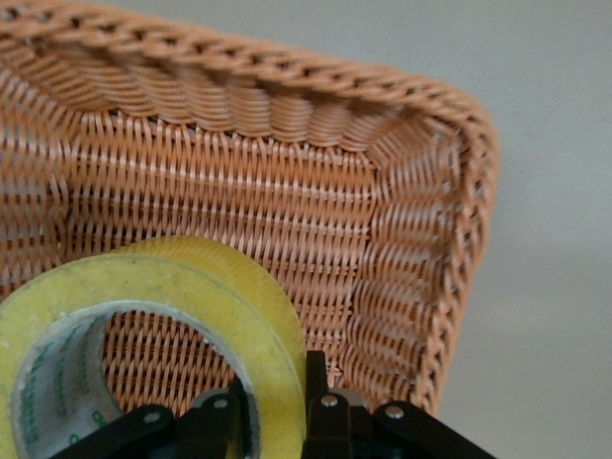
Operator: If I'm looking through this camera, how far away is the tape at <203, 287>? Roughly is fine. Say it as you would aloud.
Robot: twelve centimetres
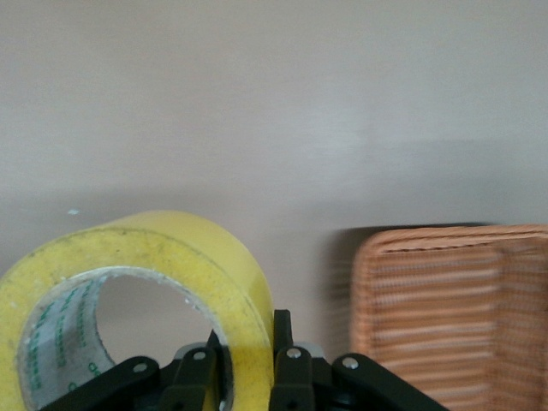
Operator: If I'm looking through this camera, how far away is pixel <128, 202>? Roughly is fine. Say it as you would aloud.
Robot: thirty-four centimetres
